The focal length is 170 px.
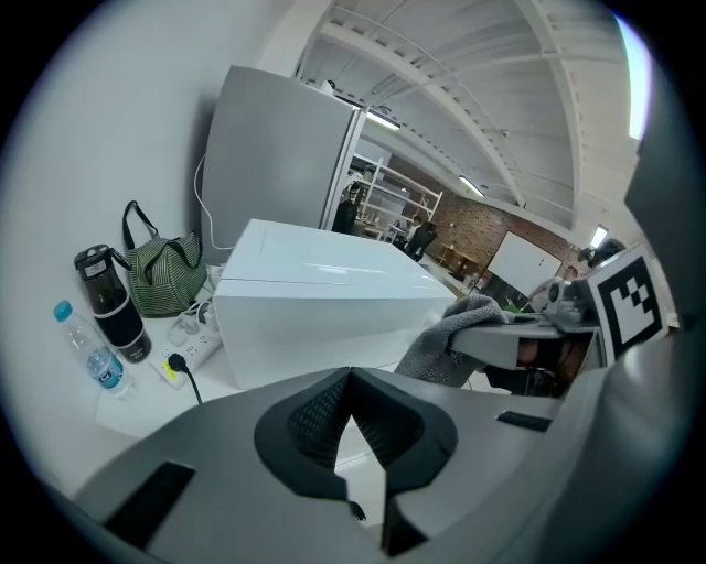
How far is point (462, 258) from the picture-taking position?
13.381 feet

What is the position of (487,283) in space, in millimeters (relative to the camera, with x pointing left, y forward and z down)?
(-3175, 3362, 109)

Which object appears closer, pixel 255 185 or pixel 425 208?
pixel 255 185

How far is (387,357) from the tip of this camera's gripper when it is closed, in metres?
0.299

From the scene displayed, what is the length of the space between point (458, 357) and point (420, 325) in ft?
0.672

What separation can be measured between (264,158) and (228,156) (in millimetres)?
122

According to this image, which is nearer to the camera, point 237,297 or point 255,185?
point 237,297

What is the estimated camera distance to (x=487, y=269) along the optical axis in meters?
2.732

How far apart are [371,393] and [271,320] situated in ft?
0.492

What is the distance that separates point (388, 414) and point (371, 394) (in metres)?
0.015

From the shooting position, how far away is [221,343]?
0.307 meters

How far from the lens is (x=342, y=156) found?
59.6 centimetres

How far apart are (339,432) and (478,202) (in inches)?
217.73

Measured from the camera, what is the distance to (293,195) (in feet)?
1.960

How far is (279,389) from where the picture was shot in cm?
6.9

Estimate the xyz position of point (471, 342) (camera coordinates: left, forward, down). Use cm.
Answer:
(-10.3, 12.3, 5.5)

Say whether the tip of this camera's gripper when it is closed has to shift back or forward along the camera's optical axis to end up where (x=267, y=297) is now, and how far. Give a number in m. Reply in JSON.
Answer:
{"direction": "forward", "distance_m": 0.055}

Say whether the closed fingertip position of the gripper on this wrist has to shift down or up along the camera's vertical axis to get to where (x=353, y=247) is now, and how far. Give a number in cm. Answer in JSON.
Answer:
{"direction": "up", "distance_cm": 12.8}

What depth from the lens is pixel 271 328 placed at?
19.0cm

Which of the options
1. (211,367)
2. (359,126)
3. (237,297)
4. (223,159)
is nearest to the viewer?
(237,297)

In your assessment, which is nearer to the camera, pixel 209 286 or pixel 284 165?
pixel 209 286

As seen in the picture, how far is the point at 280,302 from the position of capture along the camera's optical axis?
0.174 meters

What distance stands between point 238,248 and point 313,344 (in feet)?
0.616

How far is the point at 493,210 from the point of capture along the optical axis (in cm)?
346.3

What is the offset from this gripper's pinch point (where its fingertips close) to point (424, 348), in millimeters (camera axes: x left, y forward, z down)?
(-58, 33, 12)

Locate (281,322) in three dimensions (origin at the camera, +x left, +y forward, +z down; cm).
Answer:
(8.8, 19.0, 5.3)

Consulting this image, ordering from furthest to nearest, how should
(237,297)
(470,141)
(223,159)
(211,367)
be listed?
(470,141) → (223,159) → (211,367) → (237,297)
